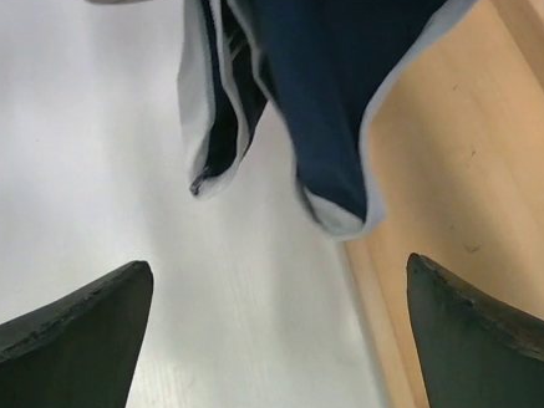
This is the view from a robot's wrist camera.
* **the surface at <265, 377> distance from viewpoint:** 14.6 inches
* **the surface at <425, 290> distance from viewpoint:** 5.0 inches
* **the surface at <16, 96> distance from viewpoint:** 21.2 inches
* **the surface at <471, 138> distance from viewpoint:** 16.8 inches
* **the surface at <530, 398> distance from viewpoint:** 2.7 inches
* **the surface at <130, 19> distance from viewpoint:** 22.2 inches
